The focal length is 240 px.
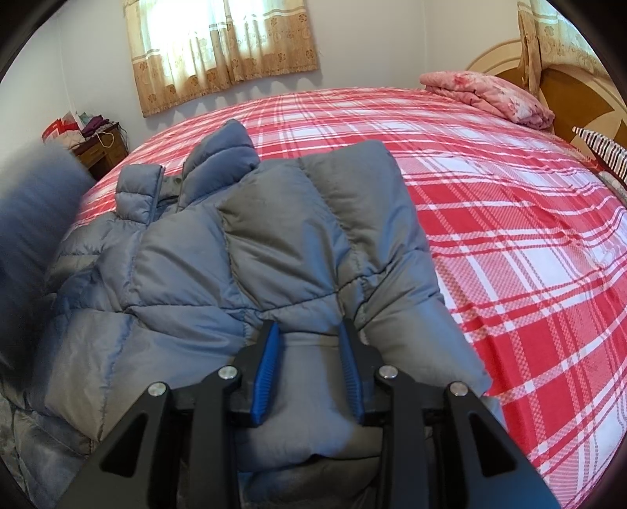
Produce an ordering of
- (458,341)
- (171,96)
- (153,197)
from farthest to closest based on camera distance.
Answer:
(171,96), (153,197), (458,341)

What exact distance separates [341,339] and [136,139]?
2.345 metres

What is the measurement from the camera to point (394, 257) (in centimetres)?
11.3

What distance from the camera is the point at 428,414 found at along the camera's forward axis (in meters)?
0.059

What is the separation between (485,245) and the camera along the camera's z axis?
0.468 ft

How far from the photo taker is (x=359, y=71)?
1364 mm

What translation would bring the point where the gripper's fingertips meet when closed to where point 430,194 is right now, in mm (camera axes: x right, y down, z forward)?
(114, -104, 63)

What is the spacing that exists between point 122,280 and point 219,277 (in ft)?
0.211

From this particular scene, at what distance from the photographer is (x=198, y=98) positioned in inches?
54.65

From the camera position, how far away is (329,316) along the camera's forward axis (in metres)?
0.111

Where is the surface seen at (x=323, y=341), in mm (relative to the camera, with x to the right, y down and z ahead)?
(9, 34, 107)

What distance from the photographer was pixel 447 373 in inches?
2.93

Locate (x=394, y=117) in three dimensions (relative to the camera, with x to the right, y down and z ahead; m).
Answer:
(0.183, -0.307, 0.396)

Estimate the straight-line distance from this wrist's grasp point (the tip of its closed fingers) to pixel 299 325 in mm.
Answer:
21

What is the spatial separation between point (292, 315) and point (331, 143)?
0.274 metres

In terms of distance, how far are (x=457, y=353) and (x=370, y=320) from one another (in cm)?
4.3

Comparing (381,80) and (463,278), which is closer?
(463,278)

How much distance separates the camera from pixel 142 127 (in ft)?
4.690

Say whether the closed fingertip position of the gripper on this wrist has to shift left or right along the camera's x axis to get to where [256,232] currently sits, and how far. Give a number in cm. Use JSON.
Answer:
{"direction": "left", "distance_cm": 2.6}

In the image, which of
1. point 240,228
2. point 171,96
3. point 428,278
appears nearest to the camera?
point 428,278

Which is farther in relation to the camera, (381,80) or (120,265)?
(381,80)

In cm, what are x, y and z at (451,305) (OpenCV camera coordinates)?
(8.3, 2.2, 11.8)

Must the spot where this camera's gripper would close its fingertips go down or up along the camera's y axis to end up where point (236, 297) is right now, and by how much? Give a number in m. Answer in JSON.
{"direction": "up", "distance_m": 0.022}

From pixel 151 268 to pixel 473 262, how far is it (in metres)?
0.198

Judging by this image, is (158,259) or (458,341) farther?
(158,259)

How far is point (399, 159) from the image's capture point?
9.67 inches

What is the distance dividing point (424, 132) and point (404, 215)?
313 millimetres
